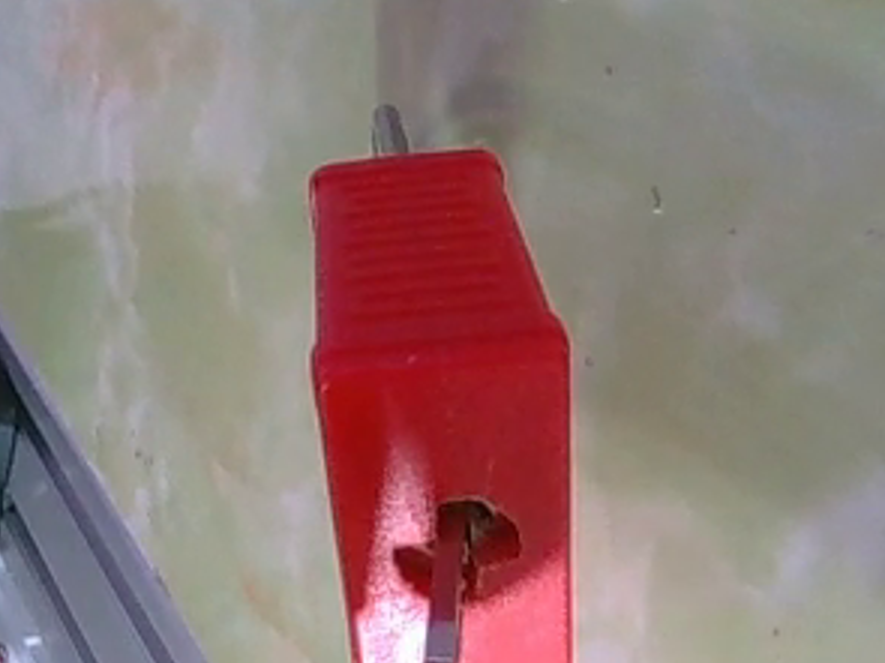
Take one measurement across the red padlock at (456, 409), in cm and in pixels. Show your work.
Physical span ≈ 2.0 cm
Edge pixels: (319, 412), (571, 408)
Span in the image = √((571 − 319)² + (412 − 408)²) = 252 px
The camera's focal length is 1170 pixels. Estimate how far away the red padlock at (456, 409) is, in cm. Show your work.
Depth = focal length × physical span ÷ span in the image = 1170 × 2.0 ÷ 252 = 9.3 cm
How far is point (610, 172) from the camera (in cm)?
14.2
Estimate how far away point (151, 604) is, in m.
0.25
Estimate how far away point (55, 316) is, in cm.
28.7
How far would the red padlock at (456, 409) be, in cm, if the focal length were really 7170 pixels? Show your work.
Depth = focal length × physical span ÷ span in the image = 7170 × 2.0 ÷ 252 = 56.9 cm
